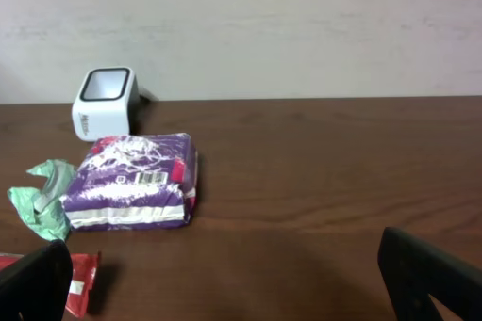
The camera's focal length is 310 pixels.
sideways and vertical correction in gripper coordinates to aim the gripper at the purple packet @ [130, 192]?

In the gripper frame, pointing the fingers straight at the purple packet @ [130, 192] calls for a shift of 8.6 cm to the left and 9.2 cm down.

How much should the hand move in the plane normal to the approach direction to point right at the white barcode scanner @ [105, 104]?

Move the gripper 17.5 cm to the left and 6.0 cm down.

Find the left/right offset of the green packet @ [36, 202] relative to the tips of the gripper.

It's 18.3 cm to the left.

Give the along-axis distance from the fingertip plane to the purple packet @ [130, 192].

18.4 cm more.

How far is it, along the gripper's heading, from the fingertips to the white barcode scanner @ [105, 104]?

38.4 cm.

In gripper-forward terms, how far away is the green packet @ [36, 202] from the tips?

About 18.3 cm.

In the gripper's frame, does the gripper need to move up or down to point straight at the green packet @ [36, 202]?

In the tool frame, the vertical direction toward the green packet @ [36, 202] is down.

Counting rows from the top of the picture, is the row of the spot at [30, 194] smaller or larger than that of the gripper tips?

The row number is smaller for the spot at [30, 194].

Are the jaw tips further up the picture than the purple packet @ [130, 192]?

No.

